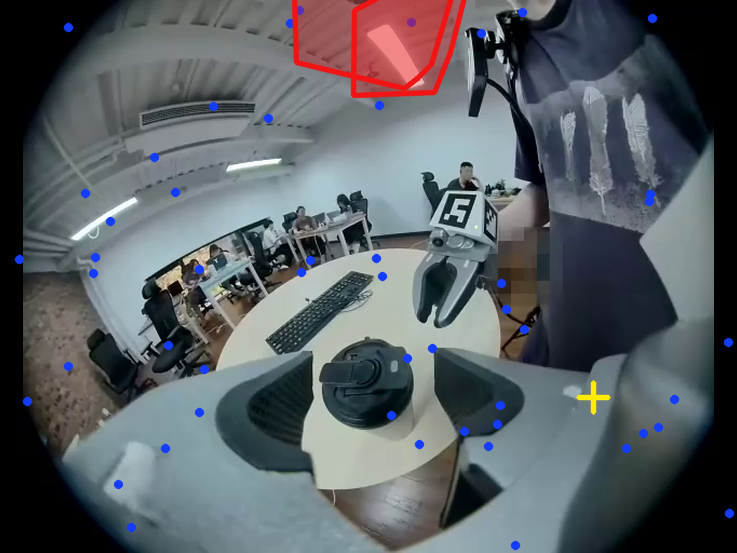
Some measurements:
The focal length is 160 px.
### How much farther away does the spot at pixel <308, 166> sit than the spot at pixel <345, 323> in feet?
~9.6 feet

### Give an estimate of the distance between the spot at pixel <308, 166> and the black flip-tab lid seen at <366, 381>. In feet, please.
~14.7 feet

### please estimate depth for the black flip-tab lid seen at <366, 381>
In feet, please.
~0.4 feet

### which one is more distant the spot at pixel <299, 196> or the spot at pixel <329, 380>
the spot at pixel <299, 196>

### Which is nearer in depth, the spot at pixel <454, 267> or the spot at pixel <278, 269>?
the spot at pixel <454, 267>

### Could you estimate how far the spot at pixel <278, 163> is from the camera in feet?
~11.2 feet

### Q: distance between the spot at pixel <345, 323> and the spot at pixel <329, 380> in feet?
~1.1 feet

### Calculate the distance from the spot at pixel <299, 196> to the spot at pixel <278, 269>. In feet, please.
~6.7 feet

